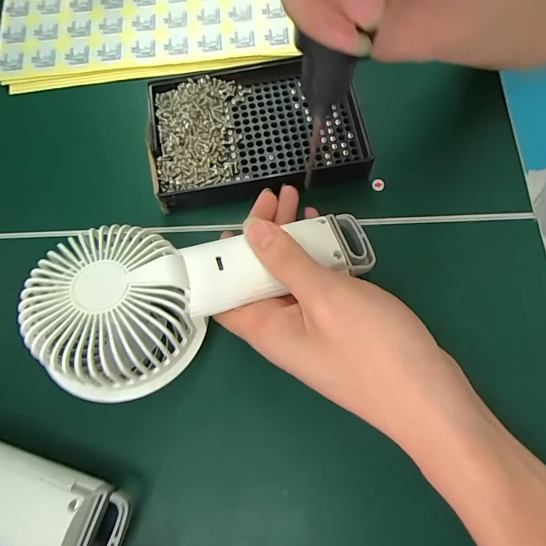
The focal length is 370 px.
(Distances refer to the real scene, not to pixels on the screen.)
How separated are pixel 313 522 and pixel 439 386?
0.134m

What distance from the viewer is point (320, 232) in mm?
207

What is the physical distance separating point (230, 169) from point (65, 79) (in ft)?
0.519

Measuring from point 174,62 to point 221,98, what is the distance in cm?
6.2

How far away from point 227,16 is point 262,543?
1.196 feet

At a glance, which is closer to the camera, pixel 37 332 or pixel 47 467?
pixel 37 332

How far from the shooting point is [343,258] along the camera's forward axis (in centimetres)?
20.1

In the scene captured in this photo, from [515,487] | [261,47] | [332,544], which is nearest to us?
[515,487]

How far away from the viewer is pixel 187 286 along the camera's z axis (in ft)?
0.614

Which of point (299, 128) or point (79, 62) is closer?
point (299, 128)

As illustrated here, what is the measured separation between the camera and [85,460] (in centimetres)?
20.8

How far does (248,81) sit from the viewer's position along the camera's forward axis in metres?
0.265

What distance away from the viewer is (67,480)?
0.609ft

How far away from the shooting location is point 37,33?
29.5cm

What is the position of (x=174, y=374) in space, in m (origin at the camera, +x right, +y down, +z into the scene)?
(-0.052, 0.054, 0.198)

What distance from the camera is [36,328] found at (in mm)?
169

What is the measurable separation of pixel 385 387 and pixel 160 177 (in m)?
0.183

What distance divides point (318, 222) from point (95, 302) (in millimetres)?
122

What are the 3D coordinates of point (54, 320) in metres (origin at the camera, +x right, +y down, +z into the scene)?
(-0.100, 0.022, 0.170)

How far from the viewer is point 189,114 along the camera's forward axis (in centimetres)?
24.8

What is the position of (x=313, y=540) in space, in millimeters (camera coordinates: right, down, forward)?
(23, 153, 212)

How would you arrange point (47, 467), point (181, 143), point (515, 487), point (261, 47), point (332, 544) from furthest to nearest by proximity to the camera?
point (261, 47) > point (181, 143) > point (332, 544) > point (47, 467) > point (515, 487)
